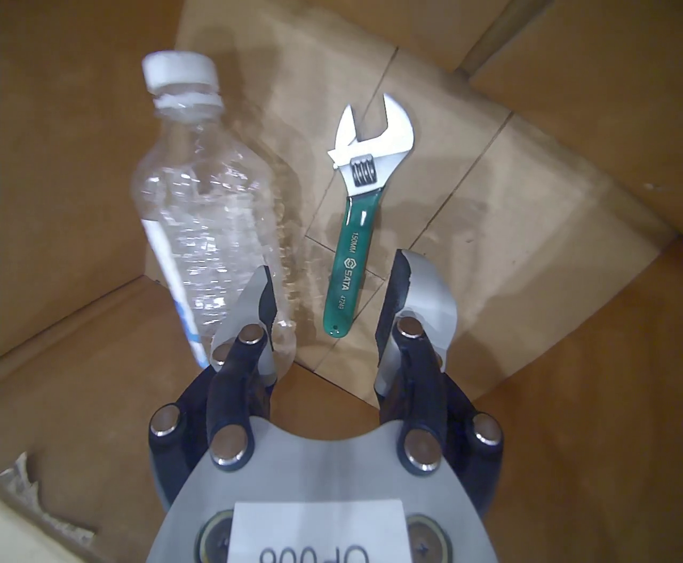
Prompt: Depth comparison between the point at (128, 272) and the point at (304, 178): which is farther? Use a full sentence.
Response: Between the point at (304, 178) and the point at (128, 272), the one that lies farther from the camera is the point at (128, 272).

Prompt: Work out whether the point at (467, 118) or the point at (216, 352) is the more distant one. Use a full sentence.
Response: Ranking the point at (467, 118) and the point at (216, 352) by depth, the farther comes out as the point at (467, 118).

Prompt: Where along the depth axis is the point at (71, 47), counting from the camera? Report lengths in cm. Use a full sentence.
Response: Seen from the camera, the point at (71, 47) lies at a depth of 9.5 cm.

Prompt: Report the depth value at the point at (531, 56). Report lengths in cm. Use a full sentence.
Response: In camera coordinates, the point at (531, 56) has a depth of 6.3 cm.

Prompt: I'd like the distance from the camera to the point at (259, 353). Report lengths in cm. Use a full sentence.
Response: Along the camera's viewing axis, the point at (259, 353) is 7.7 cm out.

Prompt: Using depth, how far is the point at (216, 352) from the point at (304, 178)? Report lengths in cm. Use a full sentence.
Response: The distance of the point at (216, 352) from the point at (304, 178) is about 10.8 cm.

